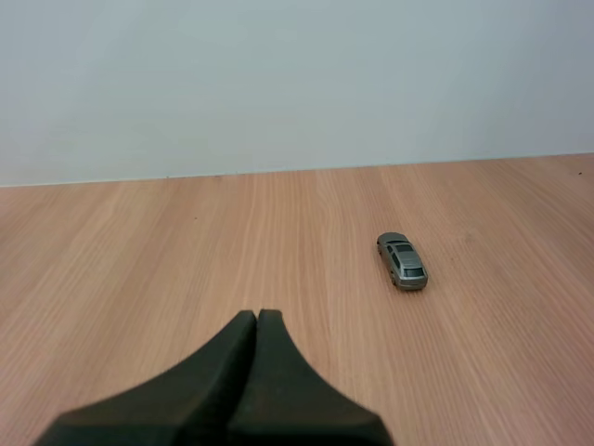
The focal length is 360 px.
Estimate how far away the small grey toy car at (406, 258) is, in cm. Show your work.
True size ≈ 2.7 cm
Edges: (388, 268), (417, 253)
Size in pixels = √((417 - 388)² + (268 - 253)²) = 33 px
Distance = focal length · true size / size in pixels = 360 · 2.7 / 33 = 29.5 cm
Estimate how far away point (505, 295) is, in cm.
28.9
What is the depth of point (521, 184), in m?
0.427
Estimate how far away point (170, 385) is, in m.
0.064
